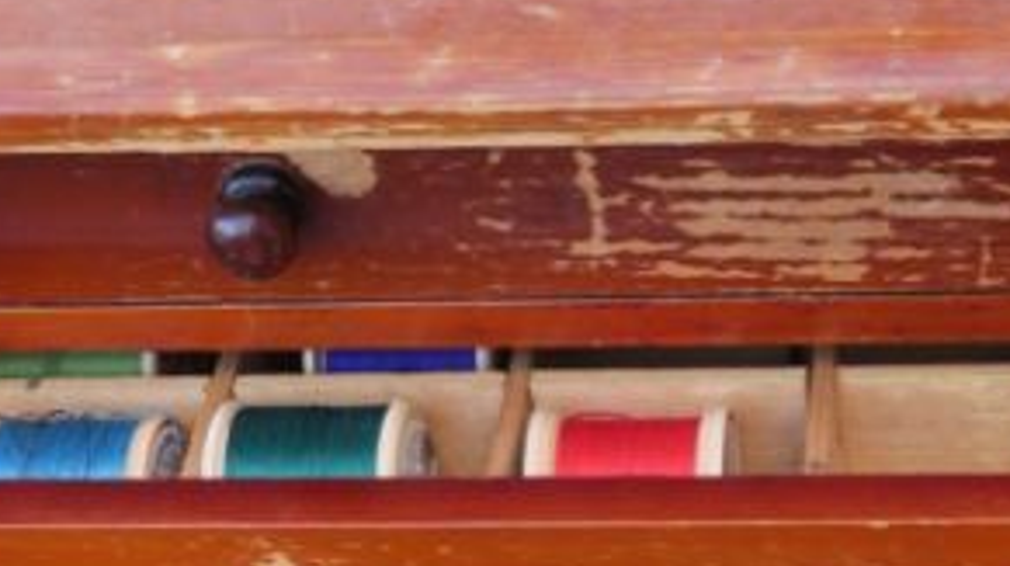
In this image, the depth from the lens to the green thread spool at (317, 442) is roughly 24 in.
